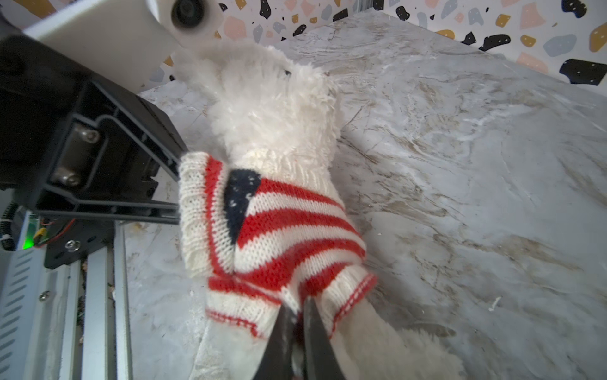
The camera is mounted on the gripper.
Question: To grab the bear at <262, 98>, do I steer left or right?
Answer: left

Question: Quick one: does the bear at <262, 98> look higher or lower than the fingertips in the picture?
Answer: higher

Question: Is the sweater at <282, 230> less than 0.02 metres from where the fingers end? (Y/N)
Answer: N

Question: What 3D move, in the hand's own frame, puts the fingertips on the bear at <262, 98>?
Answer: 0.023 metres to the left / 0.072 metres up / 0.099 metres forward

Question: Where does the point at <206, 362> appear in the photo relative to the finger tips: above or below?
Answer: below

